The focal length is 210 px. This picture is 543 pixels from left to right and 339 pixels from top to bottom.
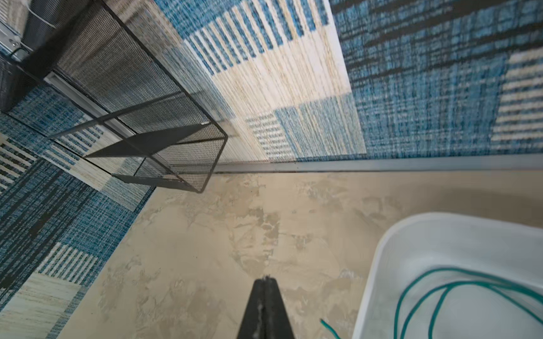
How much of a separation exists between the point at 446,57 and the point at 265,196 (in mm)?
301

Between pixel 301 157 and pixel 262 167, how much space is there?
3.48 inches

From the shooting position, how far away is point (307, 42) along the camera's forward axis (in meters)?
0.26

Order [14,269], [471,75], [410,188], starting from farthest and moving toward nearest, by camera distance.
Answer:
1. [14,269]
2. [410,188]
3. [471,75]

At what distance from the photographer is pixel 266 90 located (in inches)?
13.35

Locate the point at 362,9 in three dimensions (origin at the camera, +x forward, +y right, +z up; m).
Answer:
(0.219, 0.090, 0.150)

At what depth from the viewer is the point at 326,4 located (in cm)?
22.7

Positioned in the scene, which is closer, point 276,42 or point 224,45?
point 276,42

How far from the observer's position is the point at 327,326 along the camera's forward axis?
0.23 metres

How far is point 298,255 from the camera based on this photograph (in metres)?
0.30

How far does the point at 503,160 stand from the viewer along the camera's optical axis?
26.5 cm

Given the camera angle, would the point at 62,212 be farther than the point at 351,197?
Yes

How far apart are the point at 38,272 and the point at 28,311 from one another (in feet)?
0.27

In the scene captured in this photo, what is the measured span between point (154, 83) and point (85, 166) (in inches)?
13.52

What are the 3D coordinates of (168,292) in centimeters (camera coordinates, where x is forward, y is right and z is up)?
(37.6, -18.5, -20.7)

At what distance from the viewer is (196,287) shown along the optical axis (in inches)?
13.86

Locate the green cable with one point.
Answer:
(441, 297)

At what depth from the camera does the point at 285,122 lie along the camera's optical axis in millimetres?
374
